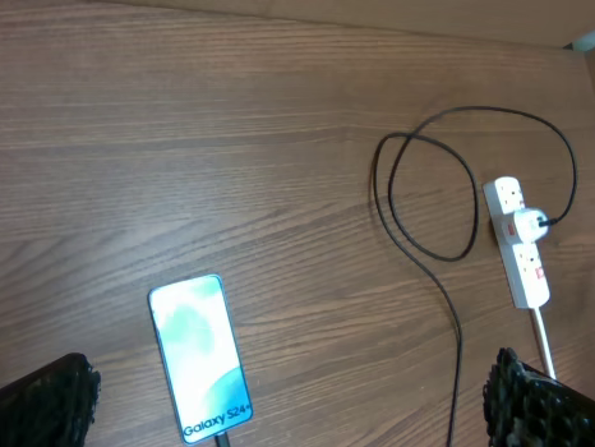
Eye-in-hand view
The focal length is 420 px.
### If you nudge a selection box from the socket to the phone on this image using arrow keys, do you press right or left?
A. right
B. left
B

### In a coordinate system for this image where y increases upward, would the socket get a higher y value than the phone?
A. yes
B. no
A

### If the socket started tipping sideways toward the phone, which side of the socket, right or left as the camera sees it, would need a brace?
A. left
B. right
A

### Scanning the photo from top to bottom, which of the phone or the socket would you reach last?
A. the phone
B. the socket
A

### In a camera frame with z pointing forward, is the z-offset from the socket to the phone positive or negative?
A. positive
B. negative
B

